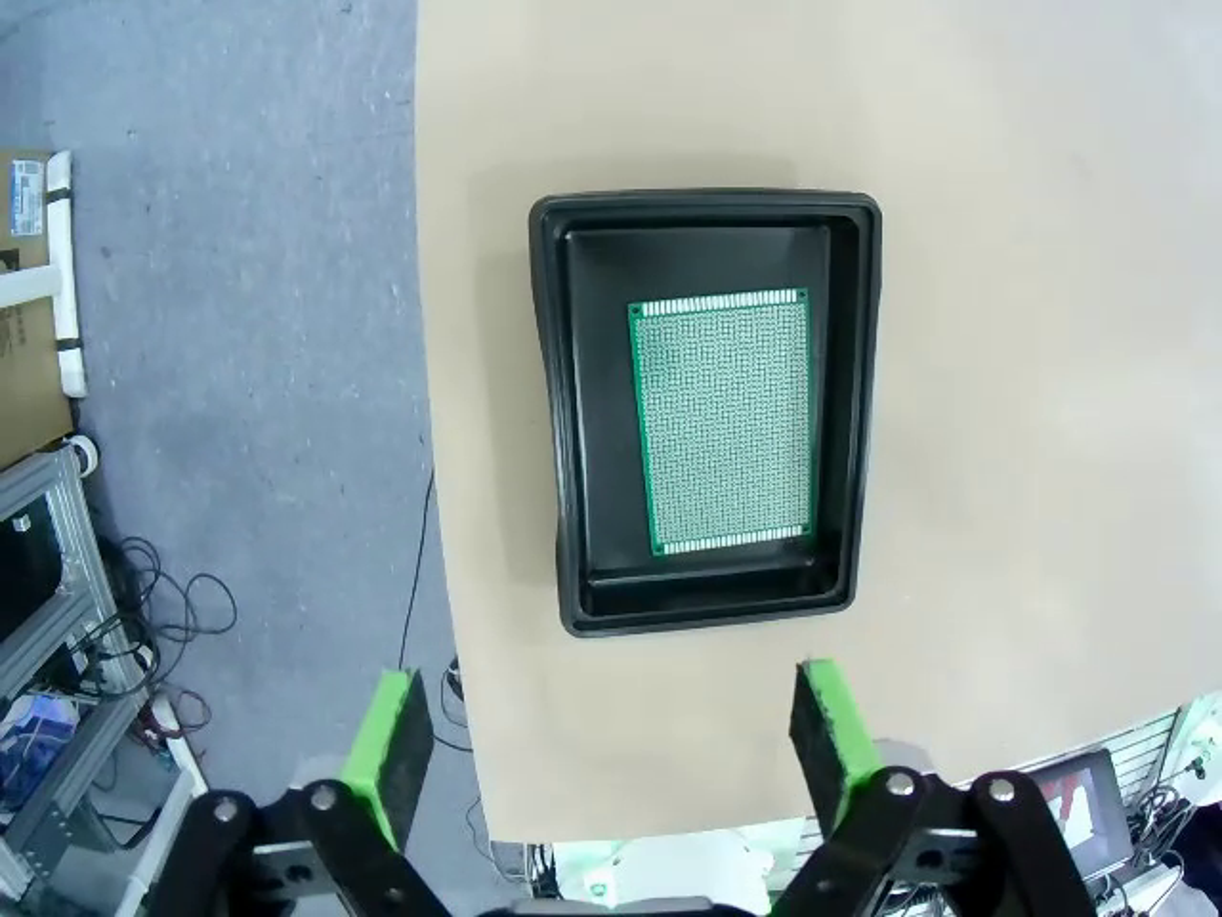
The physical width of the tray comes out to 13.3 cm.
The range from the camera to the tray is 27.3 cm.
